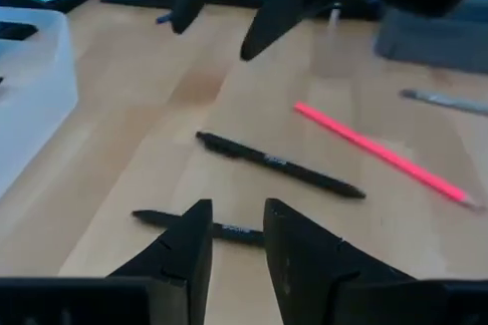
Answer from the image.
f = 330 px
Question: The pink pencil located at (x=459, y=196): how far in front of the fingers, along the direction the hand points?
Answer: 126 millimeters

Question: How far left or right of the fingertips is the pink pencil?
Answer: right: 180 millimeters

